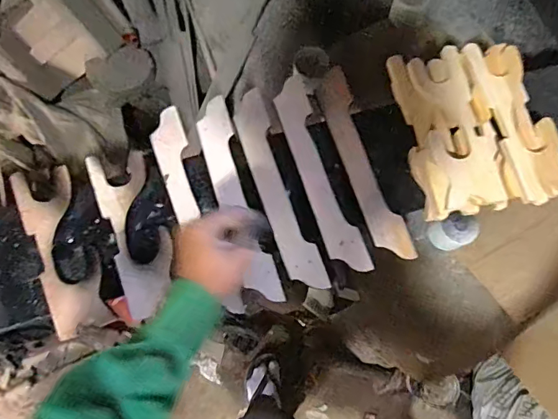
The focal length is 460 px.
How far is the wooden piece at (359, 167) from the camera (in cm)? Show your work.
Edge pixels: (327, 71), (401, 258)
Physical span ~ 27.8 cm
Apparent span = sqrt((401 - 327)**2 + (258 - 71)**2) = 201 px
Depth = focal length * physical span / apparent span = 460 * 27.8 / 201 = 63.6 cm
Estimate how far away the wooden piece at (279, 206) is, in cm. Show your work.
Edge pixels: (244, 94), (315, 288)
Physical span ~ 27.8 cm
Apparent span = sqrt((315 - 244)**2 + (288 - 94)**2) = 207 px
Depth = focal length * physical span / apparent span = 460 * 27.8 / 207 = 61.8 cm
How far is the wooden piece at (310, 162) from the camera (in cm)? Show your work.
Edge pixels: (287, 78), (360, 271)
Physical span ~ 28.4 cm
Apparent span = sqrt((360 - 287)**2 + (271 - 78)**2) = 206 px
Depth = focal length * physical span / apparent span = 460 * 28.4 / 206 = 63.4 cm
